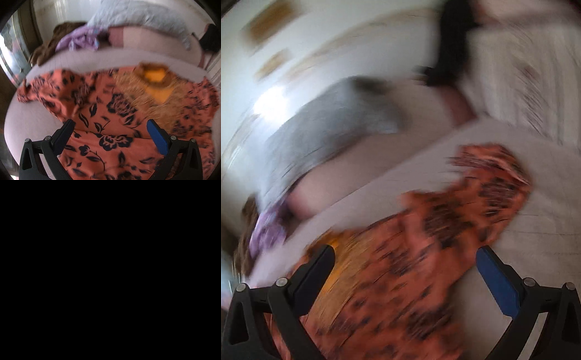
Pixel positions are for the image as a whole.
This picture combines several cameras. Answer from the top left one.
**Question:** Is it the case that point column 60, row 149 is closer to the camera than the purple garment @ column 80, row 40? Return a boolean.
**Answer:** true

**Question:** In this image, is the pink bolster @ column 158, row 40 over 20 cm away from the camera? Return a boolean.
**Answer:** true

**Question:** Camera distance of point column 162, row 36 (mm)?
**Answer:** That's 333 mm.

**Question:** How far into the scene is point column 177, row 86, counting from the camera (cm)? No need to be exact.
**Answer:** Roughly 21 cm.

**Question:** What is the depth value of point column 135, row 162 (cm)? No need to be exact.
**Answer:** About 12 cm.

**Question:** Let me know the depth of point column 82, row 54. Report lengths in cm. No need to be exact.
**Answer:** About 38 cm from the camera.

